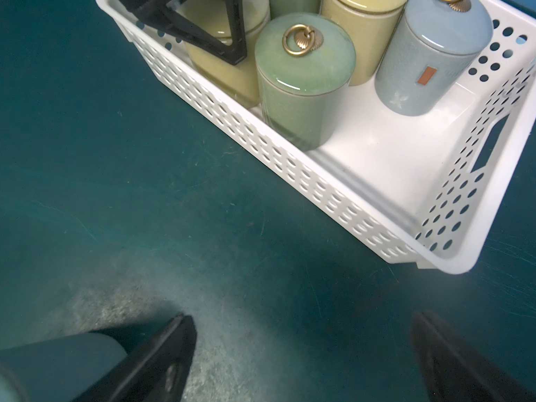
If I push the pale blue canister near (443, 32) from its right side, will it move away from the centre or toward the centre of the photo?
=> toward the centre
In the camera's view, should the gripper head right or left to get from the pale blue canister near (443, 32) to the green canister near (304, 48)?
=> left
